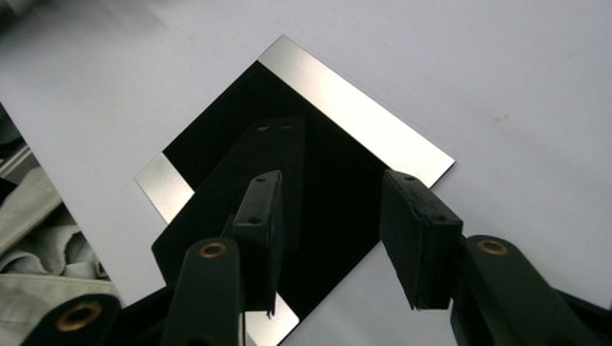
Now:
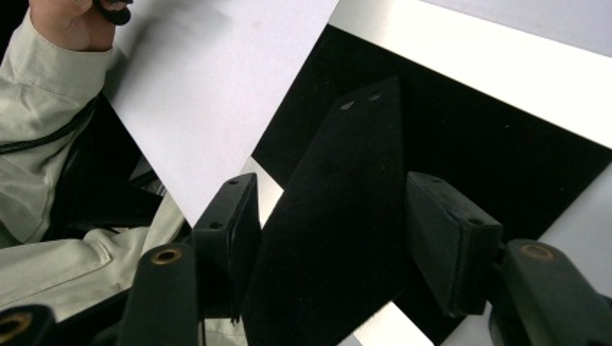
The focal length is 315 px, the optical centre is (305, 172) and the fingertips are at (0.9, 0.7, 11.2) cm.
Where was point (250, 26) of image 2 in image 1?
[183, 37]
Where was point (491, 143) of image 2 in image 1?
[358, 177]
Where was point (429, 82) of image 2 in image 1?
[325, 127]
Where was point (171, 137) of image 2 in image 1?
[64, 116]
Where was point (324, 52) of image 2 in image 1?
[249, 81]
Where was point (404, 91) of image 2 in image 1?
[308, 128]
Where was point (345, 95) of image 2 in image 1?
[262, 120]
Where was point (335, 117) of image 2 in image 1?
[252, 135]
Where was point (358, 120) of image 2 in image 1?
[271, 141]
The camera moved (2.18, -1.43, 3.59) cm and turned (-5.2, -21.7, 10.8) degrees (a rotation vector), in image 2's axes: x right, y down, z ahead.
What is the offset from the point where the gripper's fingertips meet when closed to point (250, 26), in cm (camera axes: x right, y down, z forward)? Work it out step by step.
Same point in image 1: (183, 37)
Lens distortion: small
Corrected for the turn = (183, 37) rotated by (5.2, 21.7, -10.8) degrees = (281, 28)
Shift in x = 281 - 250 = 31 px
Pixels from centre = 281 - 305 = -24 px
Depth = (focal length · move right - pixels from centre · move ahead) / shift = (315 · 2.18 - (-24) · 3.59) / 31 = (686.7 - (-86.16)) / 31 = 772.86 / 31 = 24.9 cm
Right of the camera = (x - centre x) · depth / focal length = (250 - 305) · 24.9 / 315 = -4.3 cm
Down from the camera = (y - centre y) · depth / focal length = (26 - 172) · 24.9 / 315 = -11.5 cm
From the fingertips = (right, down, depth) - fingertips = (-4.3, -11.5, 24.9) - (0.9, 0.7, 11.2) = (-5.2, -12.2, 13.7) cm
Would the fingertips close on that exact spot? no
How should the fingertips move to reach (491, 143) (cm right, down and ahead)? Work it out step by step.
Same point in image 1: (358, 177)
Lens distortion: small
Corrected for the turn = (358, 177) rotated by (5.2, 21.7, -10.8) degrees = (493, 123)
Shift in y = 123 - 143 = -20 px
Pixels from centre = 123 - 172 = -49 px
Depth = (focal length · move down - pixels from centre · move ahead) / shift = (315 · (-1.43) - (-49) · 3.59) / (-20) = (-450.45 - (-175.91)) / (-20) = -274.54 / (-20) = 13.7 cm
Right of the camera = (x - centre x) · depth / focal length = (491 - 305) · 13.7 / 315 = 8.1 cm
Down from the camera = (y - centre y) · depth / focal length = (143 - 172) · 13.7 / 315 = -1.3 cm
From the fingertips = (right, down, depth) - fingertips = (8.1, -1.3, 13.7) - (0.9, 0.7, 11.2) = (7.2, -2.0, 2.5) cm
Would the fingertips close on that exact spot? no
